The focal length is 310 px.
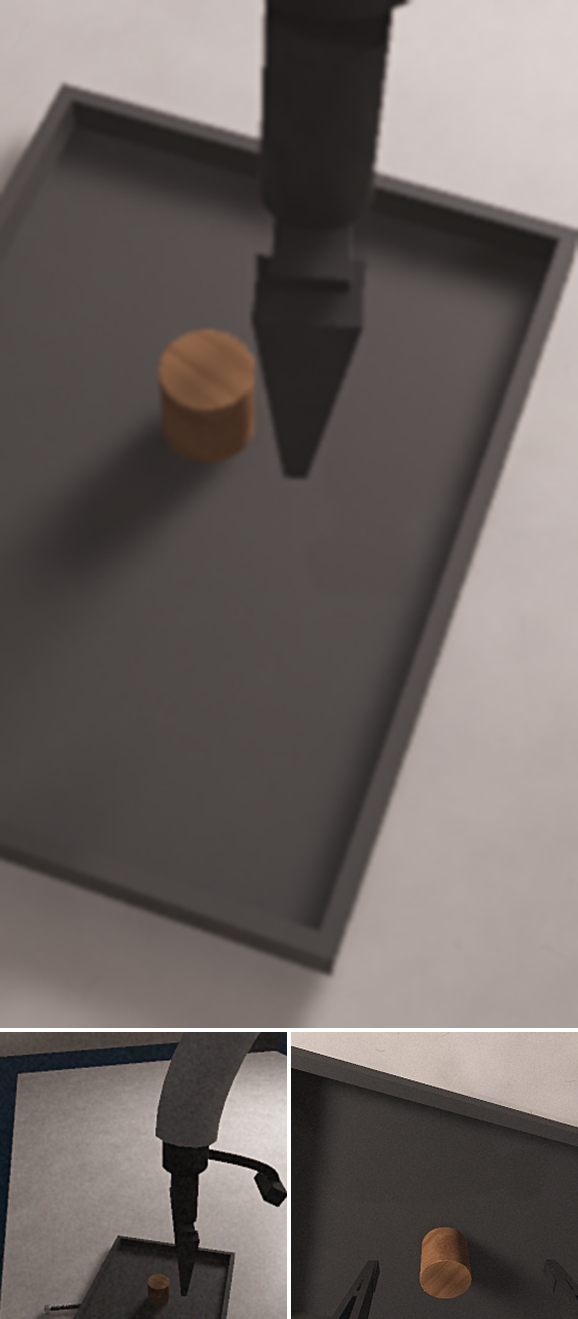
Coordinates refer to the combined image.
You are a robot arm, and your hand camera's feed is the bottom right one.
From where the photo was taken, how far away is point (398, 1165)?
0.20m

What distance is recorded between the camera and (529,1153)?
197 mm

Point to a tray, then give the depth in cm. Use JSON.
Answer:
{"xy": [482, 1187], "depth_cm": 20.7}

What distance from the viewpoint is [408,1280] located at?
0.798ft

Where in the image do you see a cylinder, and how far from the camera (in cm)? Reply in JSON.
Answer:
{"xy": [444, 1263], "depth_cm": 19.0}

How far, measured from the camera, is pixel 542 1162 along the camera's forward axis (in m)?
0.20

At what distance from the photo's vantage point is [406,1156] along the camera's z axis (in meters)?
0.20

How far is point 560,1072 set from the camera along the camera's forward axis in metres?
0.18

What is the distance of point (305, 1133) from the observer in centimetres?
19.2
